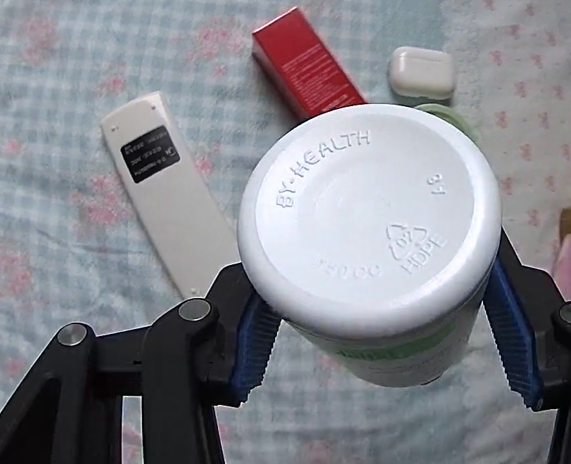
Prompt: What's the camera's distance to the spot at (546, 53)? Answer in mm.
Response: 322 millimeters

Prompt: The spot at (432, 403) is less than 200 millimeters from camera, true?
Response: no

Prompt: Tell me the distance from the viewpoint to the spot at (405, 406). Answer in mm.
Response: 320 millimeters

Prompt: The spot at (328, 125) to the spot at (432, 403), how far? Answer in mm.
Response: 302 millimeters

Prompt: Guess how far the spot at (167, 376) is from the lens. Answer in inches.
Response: 2.8 inches

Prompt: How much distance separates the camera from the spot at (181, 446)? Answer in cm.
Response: 5.8 centimeters

